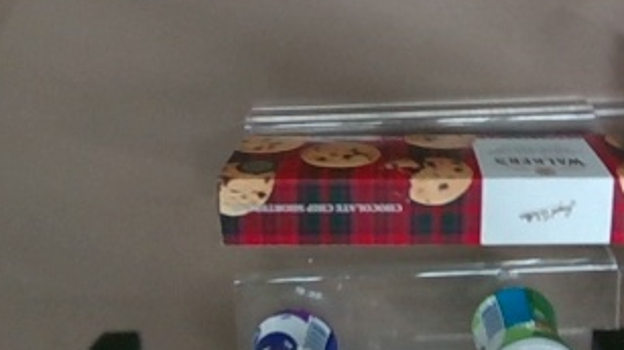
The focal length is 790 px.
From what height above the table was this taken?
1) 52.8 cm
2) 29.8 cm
1)
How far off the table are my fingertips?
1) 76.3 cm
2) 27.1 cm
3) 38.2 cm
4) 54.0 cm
3)
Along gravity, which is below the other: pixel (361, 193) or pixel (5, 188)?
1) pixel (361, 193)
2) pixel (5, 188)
2)
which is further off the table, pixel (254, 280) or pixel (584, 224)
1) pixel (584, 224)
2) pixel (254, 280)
1)
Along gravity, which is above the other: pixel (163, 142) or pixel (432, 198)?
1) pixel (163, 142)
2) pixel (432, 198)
2)
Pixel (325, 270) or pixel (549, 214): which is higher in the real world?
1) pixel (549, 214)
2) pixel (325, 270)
1)
